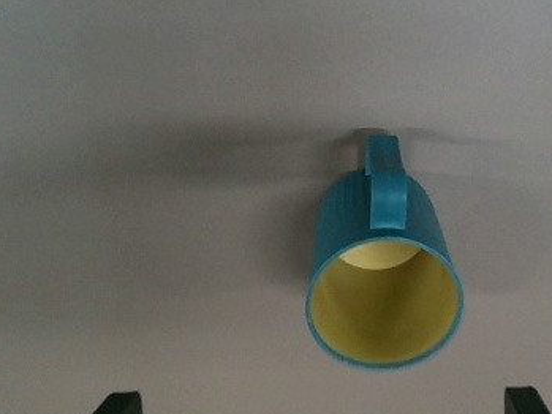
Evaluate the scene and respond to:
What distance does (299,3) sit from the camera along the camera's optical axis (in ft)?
1.090

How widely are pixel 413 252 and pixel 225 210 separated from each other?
4.82 inches

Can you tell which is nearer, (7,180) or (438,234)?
(438,234)

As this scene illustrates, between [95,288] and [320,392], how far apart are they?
0.175 meters

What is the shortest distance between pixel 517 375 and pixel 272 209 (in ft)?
0.718

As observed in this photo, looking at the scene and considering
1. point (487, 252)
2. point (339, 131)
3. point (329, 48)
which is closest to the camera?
point (329, 48)

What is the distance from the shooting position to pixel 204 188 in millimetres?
393

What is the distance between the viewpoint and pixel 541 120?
1.127 ft

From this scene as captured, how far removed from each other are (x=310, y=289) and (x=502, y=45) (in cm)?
17.3

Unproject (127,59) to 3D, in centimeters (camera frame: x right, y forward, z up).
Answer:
(-8.3, 36.0, 8.5)

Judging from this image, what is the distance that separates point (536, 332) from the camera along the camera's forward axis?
1.356 feet

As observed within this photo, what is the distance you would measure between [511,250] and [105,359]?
297 millimetres

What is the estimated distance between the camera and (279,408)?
0.471 meters

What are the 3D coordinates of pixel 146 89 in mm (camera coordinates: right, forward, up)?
(-74, 367, 69)

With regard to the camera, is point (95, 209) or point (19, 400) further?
point (19, 400)

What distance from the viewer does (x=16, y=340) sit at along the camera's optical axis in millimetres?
467

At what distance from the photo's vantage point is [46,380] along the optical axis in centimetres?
48.1

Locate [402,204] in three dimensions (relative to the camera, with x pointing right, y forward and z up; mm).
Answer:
(61, 290, 1)

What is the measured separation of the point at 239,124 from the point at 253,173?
3.3 cm

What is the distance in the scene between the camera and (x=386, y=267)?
39.4cm

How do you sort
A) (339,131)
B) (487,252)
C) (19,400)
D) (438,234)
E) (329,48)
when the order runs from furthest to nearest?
(19,400) > (487,252) > (339,131) > (329,48) > (438,234)

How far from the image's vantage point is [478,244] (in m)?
0.387

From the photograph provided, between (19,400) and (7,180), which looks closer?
(7,180)
